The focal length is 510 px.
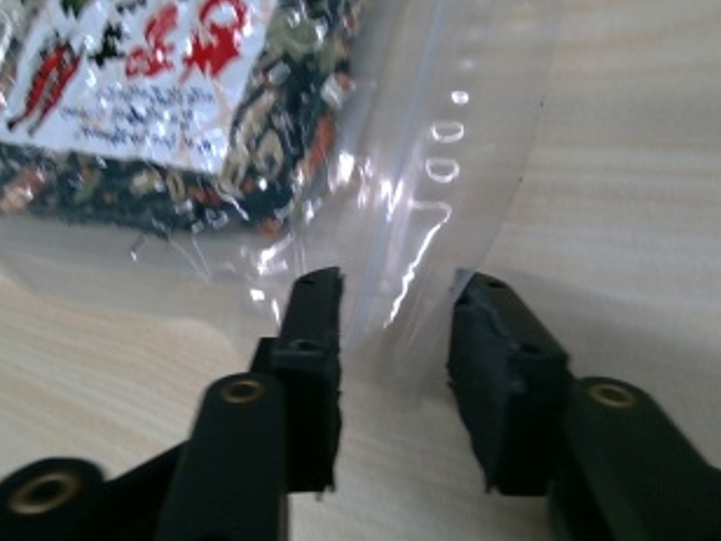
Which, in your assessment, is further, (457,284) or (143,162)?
(143,162)

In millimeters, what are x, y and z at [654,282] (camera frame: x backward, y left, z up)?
(-102, -58, -2)

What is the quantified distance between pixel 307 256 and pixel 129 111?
84 millimetres

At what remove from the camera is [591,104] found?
11.6 cm

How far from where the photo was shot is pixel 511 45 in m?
0.127

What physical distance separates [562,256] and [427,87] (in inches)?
2.21

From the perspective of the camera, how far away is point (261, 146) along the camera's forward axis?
0.447 feet

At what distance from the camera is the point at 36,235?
17.4 cm

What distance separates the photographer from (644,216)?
0.105 metres

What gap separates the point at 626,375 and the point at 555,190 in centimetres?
4.1

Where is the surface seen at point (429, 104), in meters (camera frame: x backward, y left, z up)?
(-0.128, -0.017, 0.042)

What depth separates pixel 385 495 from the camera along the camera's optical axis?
111 millimetres

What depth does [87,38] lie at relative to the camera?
7.10 inches

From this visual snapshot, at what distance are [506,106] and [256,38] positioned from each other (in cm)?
7.4

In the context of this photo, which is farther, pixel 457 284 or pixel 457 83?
pixel 457 83

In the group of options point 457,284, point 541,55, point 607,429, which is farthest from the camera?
point 541,55

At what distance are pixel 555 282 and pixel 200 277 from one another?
0.310 feet

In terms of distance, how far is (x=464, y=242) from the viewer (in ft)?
0.323

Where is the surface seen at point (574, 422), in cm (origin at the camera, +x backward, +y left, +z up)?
(-6.5, -2.7, -1.9)

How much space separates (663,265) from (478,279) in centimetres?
3.9

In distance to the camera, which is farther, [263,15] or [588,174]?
[263,15]

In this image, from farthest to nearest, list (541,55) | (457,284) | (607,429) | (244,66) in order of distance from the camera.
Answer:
1. (244,66)
2. (541,55)
3. (457,284)
4. (607,429)

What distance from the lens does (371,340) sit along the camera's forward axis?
102mm
